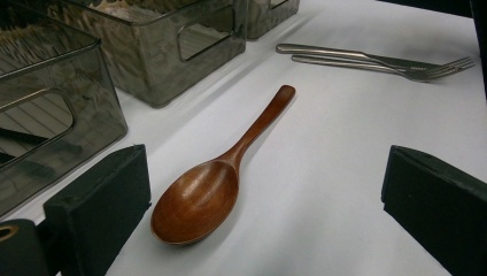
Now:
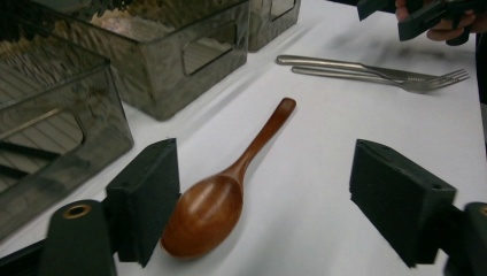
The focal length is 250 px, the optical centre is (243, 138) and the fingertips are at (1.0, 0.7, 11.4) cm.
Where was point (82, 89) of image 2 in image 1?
[70, 69]
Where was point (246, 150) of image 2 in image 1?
[243, 136]
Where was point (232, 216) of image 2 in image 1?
[227, 203]
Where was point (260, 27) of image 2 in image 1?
[259, 15]
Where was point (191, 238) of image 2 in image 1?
[184, 224]
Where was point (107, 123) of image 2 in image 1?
[99, 108]
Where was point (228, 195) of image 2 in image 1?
[223, 181]
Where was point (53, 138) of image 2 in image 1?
[40, 121]
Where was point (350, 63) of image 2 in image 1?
[352, 52]
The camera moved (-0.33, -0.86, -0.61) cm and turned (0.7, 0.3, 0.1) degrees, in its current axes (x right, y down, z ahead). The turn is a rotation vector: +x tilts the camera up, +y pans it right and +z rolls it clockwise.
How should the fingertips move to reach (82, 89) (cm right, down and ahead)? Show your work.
In image 1: (70, 69)
Lens distortion: small
Without the rotation = (70, 69) rotated by (-0.7, -0.3, -0.1) degrees = (69, 72)
Parallax in y = 72 - 89 = -17 px
Pixels from centre = 72 - 138 = -66 px
Depth = (focal length * move down - pixels from centre * move ahead) / parallax = (250 * (-0.86) - (-66) * (-0.61)) / (-17) = (-215 - 40.26) / (-17) = -255.26 / (-17) = 15.0 cm
Right of the camera ~ -9.8 cm
Down from the camera ~ -3.0 cm
Offset = (right, down, depth) - fingertips = (-9.8, -3.0, 15.0) - (1.0, 0.7, 11.4) = (-10.8, -3.7, 3.6) cm
Is that point where the fingertips would close? no
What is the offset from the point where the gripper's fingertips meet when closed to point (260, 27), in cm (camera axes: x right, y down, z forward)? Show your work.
In image 1: (259, 15)
Lens distortion: small
Without the rotation = (259, 15) rotated by (-0.7, -0.3, -0.1) degrees = (257, 19)
Parallax in y = 19 - 27 = -8 px, too small to triangulate
Depth ~ 31.8 cm
Right of the camera = (x - centre x) * depth / focal length = (260 - 243) * 31.8 / 250 = 2.2 cm
Down from the camera = (y - centre y) * depth / focal length = (27 - 138) * 31.8 / 250 = -14.1 cm
Offset = (right, down, depth) - fingertips = (2.2, -14.1, 31.8) - (1.0, 0.7, 11.4) = (1.2, -14.8, 20.4) cm
Is that point where the fingertips would close? no
